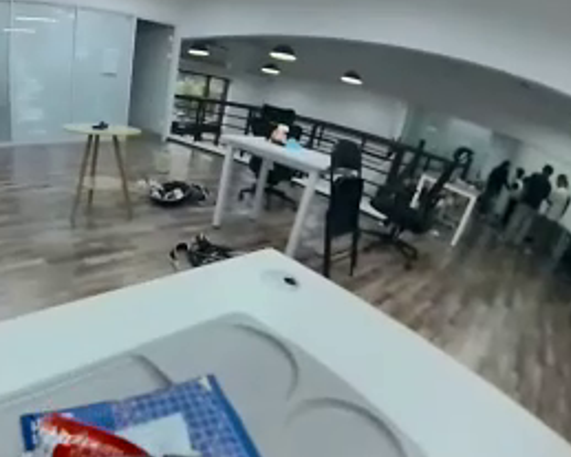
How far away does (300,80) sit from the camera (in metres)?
5.576

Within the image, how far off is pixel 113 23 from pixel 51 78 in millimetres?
1400

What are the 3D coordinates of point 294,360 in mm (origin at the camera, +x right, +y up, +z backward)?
(10, -98, -245)

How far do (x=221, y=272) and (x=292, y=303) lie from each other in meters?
0.121

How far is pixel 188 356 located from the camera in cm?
21.4

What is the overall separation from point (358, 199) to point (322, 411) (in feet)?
7.477

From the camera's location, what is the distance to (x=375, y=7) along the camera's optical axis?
401.7cm

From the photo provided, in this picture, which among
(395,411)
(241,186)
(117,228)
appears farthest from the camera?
(241,186)

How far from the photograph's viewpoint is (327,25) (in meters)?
4.378

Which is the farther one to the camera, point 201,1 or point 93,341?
point 201,1

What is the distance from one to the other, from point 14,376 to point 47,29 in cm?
580.6

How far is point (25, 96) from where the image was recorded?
3912 mm

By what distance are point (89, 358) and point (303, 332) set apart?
0.900 ft

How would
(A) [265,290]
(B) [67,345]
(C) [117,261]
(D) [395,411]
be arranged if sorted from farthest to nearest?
(C) [117,261]
(A) [265,290]
(D) [395,411]
(B) [67,345]

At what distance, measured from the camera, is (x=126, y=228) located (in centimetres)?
229.9

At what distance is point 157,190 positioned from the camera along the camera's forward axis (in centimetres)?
293.3

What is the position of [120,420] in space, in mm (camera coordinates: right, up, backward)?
(-80, -99, -137)

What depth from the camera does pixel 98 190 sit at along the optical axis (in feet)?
9.456

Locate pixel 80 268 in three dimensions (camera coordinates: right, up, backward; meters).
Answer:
(-1.168, -0.204, -1.662)

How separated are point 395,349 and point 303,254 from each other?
2.220 m

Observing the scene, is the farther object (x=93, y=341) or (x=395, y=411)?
(x=395, y=411)

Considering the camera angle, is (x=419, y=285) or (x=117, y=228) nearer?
(x=117, y=228)

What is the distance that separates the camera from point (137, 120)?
5610 millimetres
